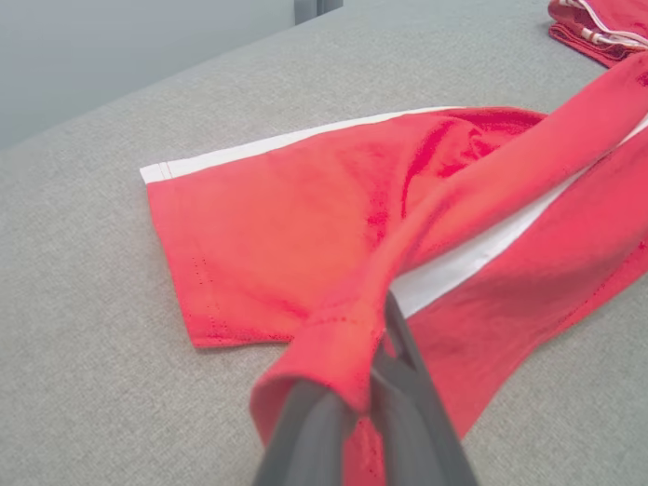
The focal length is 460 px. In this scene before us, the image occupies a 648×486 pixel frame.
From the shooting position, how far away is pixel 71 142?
342 millimetres

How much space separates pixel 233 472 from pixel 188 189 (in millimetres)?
166

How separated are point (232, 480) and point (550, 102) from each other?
0.36 meters

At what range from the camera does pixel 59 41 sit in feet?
1.75

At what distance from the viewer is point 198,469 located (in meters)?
0.21

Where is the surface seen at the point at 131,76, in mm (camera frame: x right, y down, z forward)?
(-253, -219, 623)

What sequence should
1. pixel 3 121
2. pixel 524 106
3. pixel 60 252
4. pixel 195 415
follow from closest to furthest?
pixel 195 415
pixel 60 252
pixel 524 106
pixel 3 121

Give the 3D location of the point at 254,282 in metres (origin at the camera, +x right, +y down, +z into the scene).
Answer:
(-0.038, 0.021, 0.255)

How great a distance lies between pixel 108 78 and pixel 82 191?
1.181 feet

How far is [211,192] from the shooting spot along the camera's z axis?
294 mm

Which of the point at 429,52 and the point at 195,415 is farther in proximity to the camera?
the point at 429,52

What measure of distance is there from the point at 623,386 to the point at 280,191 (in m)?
0.23

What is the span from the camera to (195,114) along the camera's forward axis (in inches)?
14.05

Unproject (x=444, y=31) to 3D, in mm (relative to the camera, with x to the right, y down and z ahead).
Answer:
(116, -207, 436)

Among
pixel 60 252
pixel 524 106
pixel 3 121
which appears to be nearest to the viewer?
pixel 60 252

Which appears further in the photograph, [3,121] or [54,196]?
[3,121]

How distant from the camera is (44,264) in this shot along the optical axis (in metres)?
0.28

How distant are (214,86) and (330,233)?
18.1 centimetres

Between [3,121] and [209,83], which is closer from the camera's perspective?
[209,83]

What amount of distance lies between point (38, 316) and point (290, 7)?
2.086 ft

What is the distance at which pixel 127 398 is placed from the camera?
0.754 feet

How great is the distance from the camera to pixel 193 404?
228 millimetres

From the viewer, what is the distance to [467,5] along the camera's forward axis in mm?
474
